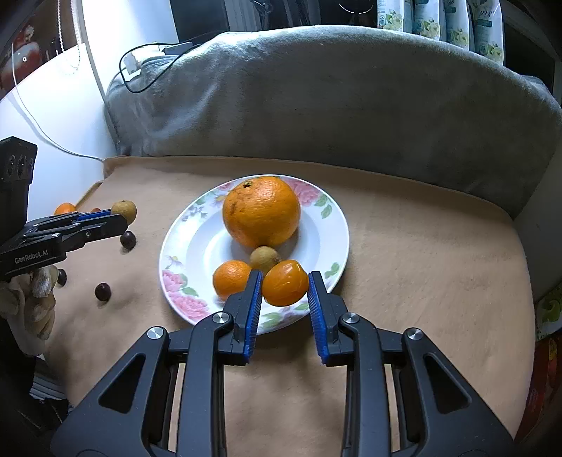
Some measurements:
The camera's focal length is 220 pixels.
Next: the point at column 225, row 360 or the point at column 230, row 272, which is closer to the camera?
Answer: The point at column 225, row 360.
depth from camera for the point at column 232, row 274
Answer: 160 mm.
Which would the camera see as farther away: the point at column 170, row 314 or the point at column 228, row 85?
Answer: The point at column 228, row 85.
Could you estimate how far the point at column 279, row 209 is from the camera?
Answer: 179 mm.
Let me check the distance from the point at column 432, row 98 to the point at column 279, row 209.
Answer: 193 mm.
